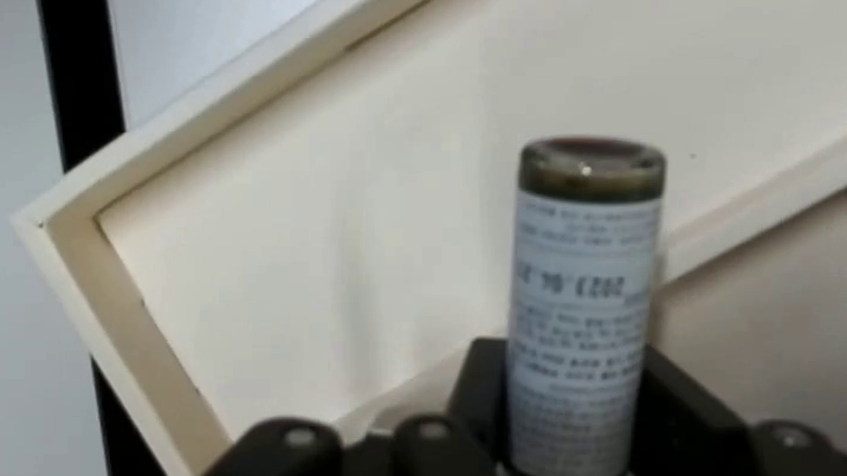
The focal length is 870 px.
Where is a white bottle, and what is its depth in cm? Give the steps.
Pixel: (587, 330)
Edges: (508, 347), (643, 359)
Span in the image = sqrt((643 - 508)^2 + (359 - 347)^2) = 136 px
True span: about 2.3 cm
Distance = focal length * true span / span in the image = 870 * 2.3 / 136 = 14.7 cm
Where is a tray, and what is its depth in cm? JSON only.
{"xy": [286, 259], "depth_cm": 22.6}
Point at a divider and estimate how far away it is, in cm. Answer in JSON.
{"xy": [828, 172], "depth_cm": 18.5}
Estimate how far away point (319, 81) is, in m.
0.219
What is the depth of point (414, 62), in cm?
21.5
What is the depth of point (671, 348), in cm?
21.7
